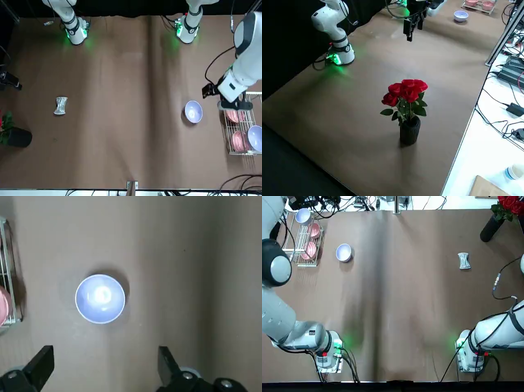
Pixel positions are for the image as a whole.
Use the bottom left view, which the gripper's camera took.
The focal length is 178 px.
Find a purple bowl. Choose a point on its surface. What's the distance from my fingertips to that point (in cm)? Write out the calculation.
Where the fingertips would meet: at (107, 349), depth ≈ 15.6 cm
Purple bowl: at (100, 298), depth ≈ 52.3 cm
Forward = object depth - fingertip depth = 52.3 - 15.6 = 36.7 cm
Right of the fingertips ≈ -3.9 cm
Down from the fingertips ≈ -3.1 cm
Total distance = sqrt(forward^2 + right^2 + down^2) = sqrt(36.7^2 + (-3.9)^2 + (-3.1)^2) = 37.0 cm
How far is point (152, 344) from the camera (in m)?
0.56
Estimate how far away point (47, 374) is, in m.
0.13
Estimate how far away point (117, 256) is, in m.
0.51
